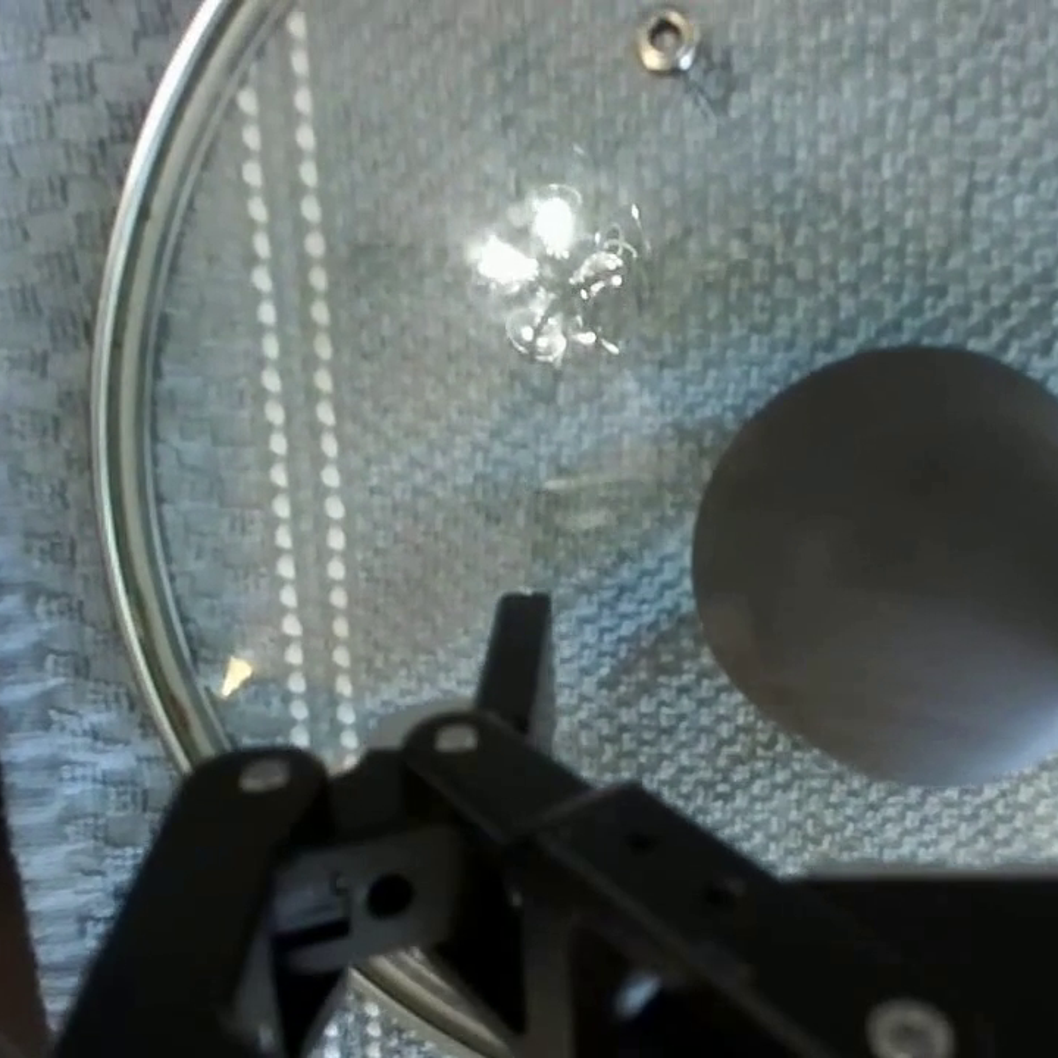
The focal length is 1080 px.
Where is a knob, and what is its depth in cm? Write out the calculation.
Pixel: (916, 566)
Opposite edges: (816, 747), (1029, 378)
Size in the image = √((1029 - 816)² + (747 - 378)²) = 426 px
Physical size ≈ 5.9 cm
Distance from the camera = focal length × physical size / size in the image = 1080 × 5.9 / 426 = 15.0 cm
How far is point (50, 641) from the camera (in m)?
0.194
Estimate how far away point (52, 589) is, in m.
0.192
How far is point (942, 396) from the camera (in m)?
0.146
